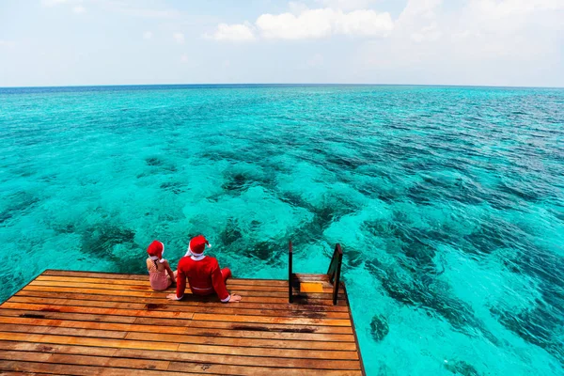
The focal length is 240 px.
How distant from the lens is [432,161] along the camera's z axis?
77.9 ft

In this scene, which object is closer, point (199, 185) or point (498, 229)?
point (498, 229)

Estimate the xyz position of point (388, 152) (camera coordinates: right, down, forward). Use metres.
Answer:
(11.45, -3.78, 26.09)

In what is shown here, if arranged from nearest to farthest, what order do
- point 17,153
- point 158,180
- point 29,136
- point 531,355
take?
point 531,355
point 158,180
point 17,153
point 29,136

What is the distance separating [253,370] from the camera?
499cm

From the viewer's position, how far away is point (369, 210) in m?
15.6

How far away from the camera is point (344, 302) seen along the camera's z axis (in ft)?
21.6

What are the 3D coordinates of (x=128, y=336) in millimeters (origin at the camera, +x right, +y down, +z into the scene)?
(-3586, 3454, 5672)

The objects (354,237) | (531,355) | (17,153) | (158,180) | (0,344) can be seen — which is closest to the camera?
(0,344)

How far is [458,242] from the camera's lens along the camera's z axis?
1294 centimetres

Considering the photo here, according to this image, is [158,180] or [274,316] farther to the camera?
[158,180]

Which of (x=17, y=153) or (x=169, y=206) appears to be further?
(x=17, y=153)

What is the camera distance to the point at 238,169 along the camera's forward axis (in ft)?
71.6

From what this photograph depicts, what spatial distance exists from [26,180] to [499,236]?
33124 millimetres

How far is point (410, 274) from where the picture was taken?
11047mm

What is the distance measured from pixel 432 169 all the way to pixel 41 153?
3922 centimetres

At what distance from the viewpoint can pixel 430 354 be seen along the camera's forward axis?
8.23 m

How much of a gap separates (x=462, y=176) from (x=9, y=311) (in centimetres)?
2654

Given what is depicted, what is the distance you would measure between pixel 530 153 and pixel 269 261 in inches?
1240

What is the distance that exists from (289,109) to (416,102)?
1793 inches

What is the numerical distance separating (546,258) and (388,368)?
10.4 meters

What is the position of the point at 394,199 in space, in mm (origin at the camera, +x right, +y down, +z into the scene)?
(7740, 810, 16750)

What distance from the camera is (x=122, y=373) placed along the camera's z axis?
4934 mm
